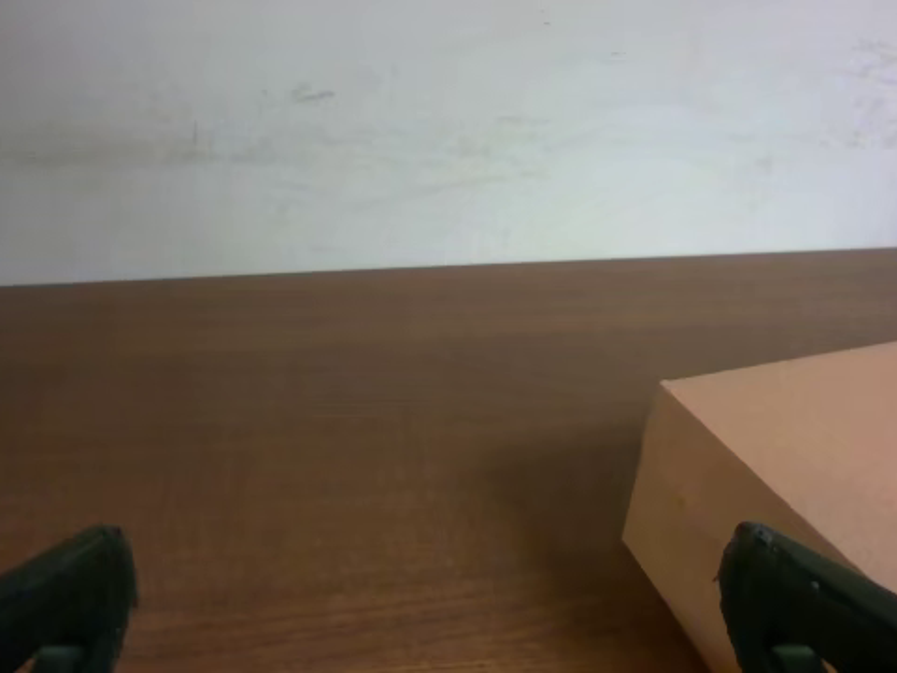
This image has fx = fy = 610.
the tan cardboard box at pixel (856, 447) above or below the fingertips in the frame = above
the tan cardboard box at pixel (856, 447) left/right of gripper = right
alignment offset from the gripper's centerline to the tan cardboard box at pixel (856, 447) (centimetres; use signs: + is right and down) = [16.4, 6.8]
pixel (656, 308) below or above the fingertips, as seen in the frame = above
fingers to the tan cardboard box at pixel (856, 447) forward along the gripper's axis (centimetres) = 12.0
